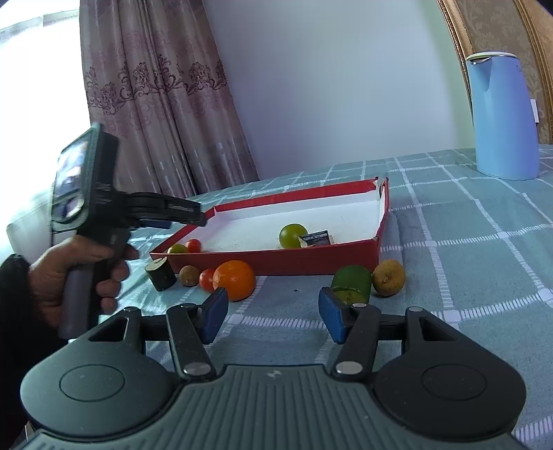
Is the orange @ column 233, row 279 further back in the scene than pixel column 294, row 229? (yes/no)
No.
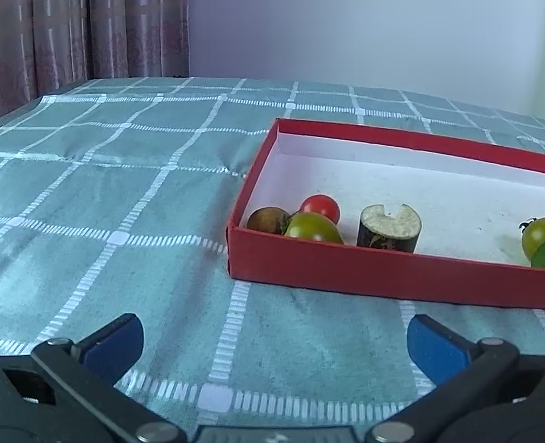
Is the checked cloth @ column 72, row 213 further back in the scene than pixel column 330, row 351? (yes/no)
Yes.
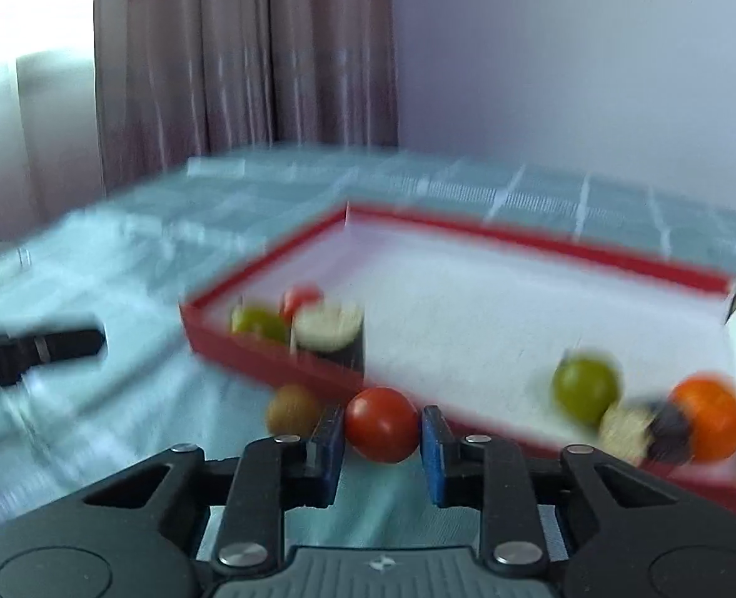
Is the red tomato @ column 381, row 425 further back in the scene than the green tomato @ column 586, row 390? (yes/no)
No.
